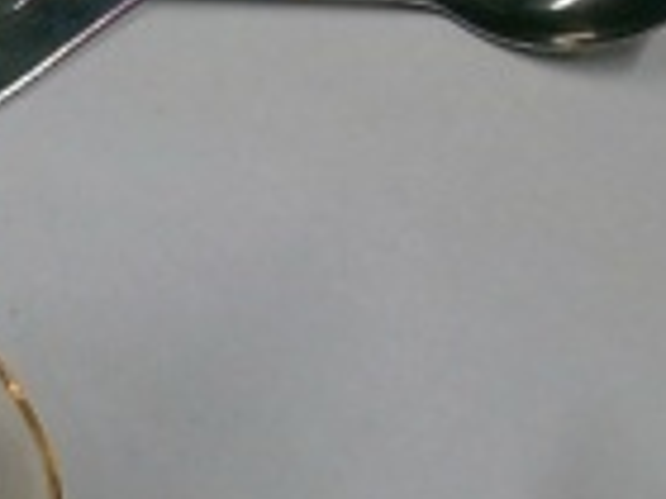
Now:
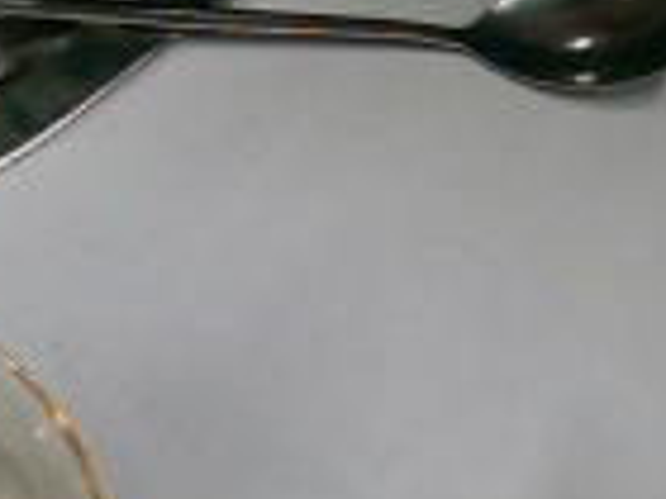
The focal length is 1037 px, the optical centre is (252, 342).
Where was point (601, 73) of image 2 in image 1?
[581, 35]
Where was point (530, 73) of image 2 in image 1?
[509, 35]
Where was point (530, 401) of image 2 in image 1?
[502, 372]
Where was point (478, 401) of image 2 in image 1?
[448, 372]
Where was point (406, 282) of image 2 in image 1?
[377, 249]
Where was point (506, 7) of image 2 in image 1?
out of view
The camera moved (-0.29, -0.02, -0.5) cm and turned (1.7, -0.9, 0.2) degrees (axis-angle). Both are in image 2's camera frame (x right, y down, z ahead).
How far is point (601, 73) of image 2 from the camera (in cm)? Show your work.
Same point in image 1: (581, 35)
Lens distortion: small
With the camera's turn undone = (581, 35) rotated by (-1.7, 0.9, -0.2) degrees = (595, 66)
Shift in y = 66 - 73 = -7 px, too small to triangulate
Estimated depth ≈ 20.6 cm
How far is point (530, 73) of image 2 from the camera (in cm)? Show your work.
Same point in image 1: (509, 35)
Lens distortion: small
With the camera's turn undone = (509, 35) rotated by (-1.7, 0.9, -0.2) degrees = (523, 66)
Shift in x = 523 - 530 = -7 px, too small to triangulate
Estimated depth ≈ 21.0 cm
